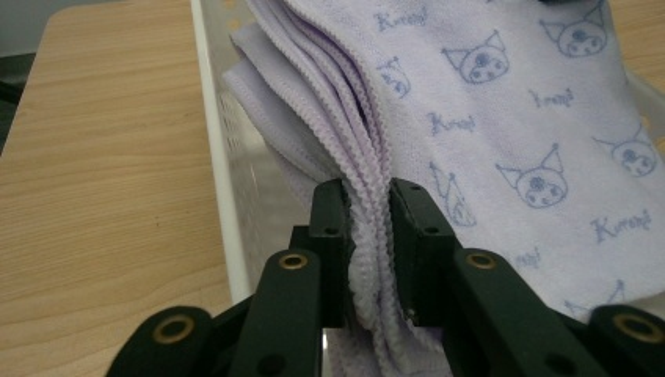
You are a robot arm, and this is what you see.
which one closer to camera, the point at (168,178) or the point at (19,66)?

point at (168,178)

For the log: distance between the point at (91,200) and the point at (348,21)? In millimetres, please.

195

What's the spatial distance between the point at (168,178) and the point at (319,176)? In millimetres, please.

166

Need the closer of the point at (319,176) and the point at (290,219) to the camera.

point at (319,176)

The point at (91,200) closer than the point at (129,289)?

No

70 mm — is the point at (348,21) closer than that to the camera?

No

